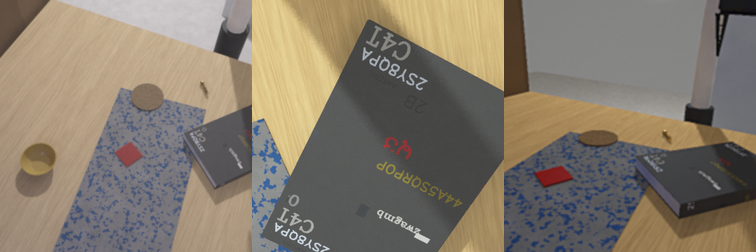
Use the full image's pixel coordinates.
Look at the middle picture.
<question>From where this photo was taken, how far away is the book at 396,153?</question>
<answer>I'd estimate 31.2 cm.</answer>
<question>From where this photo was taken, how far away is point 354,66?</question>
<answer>I'd estimate 29.1 cm.</answer>
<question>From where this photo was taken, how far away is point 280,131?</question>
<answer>I'd estimate 33.9 cm.</answer>
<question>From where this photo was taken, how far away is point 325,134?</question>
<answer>I'd estimate 31.0 cm.</answer>
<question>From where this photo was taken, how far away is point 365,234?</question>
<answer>I'd estimate 33.8 cm.</answer>
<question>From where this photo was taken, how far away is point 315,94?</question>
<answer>I'd estimate 32.7 cm.</answer>
